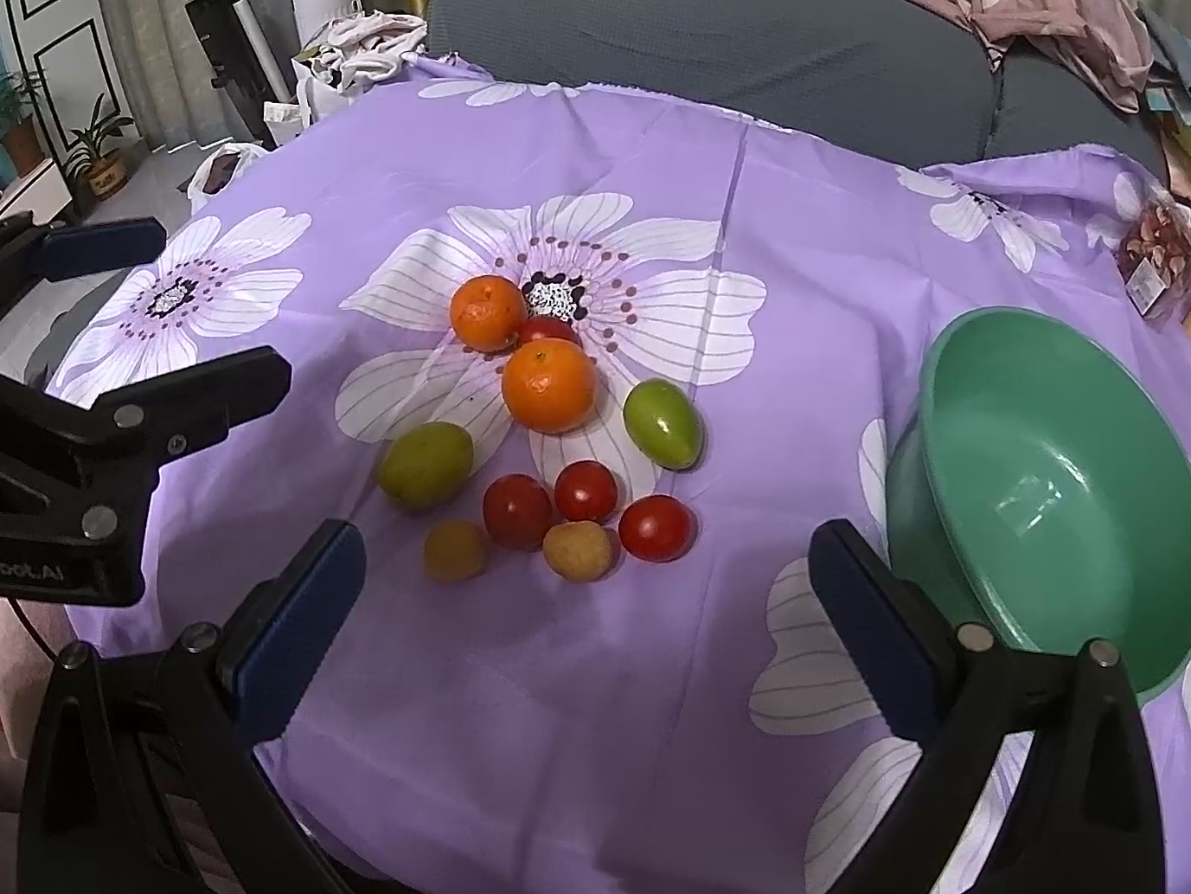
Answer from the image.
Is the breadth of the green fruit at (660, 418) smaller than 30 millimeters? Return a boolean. false
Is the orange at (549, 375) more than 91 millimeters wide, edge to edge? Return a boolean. false
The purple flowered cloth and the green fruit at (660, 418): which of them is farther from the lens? As for the purple flowered cloth and the green fruit at (660, 418), the farther away is the green fruit.
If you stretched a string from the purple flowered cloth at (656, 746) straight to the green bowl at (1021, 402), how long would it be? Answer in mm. The green bowl at (1021, 402) lies at a distance from the purple flowered cloth at (656, 746) of about 265 millimeters.
